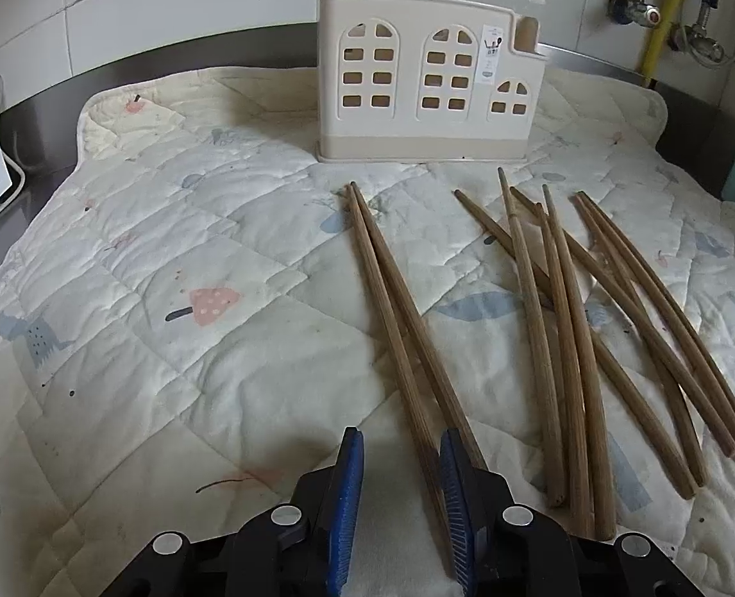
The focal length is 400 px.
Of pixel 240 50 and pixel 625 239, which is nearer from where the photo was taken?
pixel 625 239

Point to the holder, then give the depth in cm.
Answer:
(431, 79), 27.3 cm

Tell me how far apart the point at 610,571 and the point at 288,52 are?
0.487 metres

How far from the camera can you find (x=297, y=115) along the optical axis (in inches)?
16.18

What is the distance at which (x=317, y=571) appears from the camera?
0.058 m

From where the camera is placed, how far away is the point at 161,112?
15.09 inches

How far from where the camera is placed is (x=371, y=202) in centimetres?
26.0

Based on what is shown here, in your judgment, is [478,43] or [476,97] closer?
[478,43]

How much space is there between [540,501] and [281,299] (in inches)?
5.66

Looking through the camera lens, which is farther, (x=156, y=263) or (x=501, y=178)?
(x=501, y=178)

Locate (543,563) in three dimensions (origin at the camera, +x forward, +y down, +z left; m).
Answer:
(0.054, 0.047, -0.031)

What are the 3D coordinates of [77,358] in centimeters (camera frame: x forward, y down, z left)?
(15.8, 2.5, 14.8)

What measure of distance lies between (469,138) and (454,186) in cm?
6.4

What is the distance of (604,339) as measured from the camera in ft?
0.563

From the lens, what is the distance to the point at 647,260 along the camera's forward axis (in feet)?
0.744

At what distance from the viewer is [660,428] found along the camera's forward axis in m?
0.128

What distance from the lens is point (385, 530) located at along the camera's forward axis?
0.110 m

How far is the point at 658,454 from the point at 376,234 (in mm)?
184
